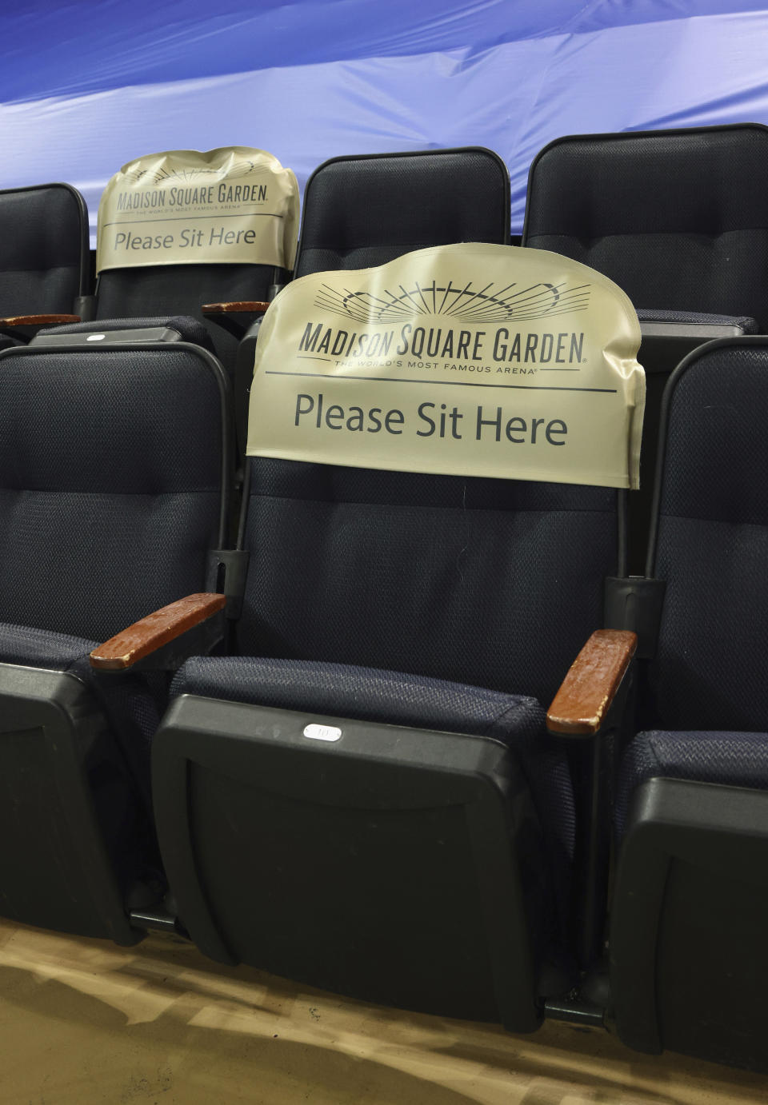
<question>Quick question, how long is the headrest cover at pixel (454, 368)? (Unit: m) Answer in JSON.</question>
<answer>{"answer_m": 0.50}</answer>
<question>how long the seat cushion at pixel (409, 713) is? (Unit: m) Answer in JSON.</question>
<answer>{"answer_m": 0.42}</answer>
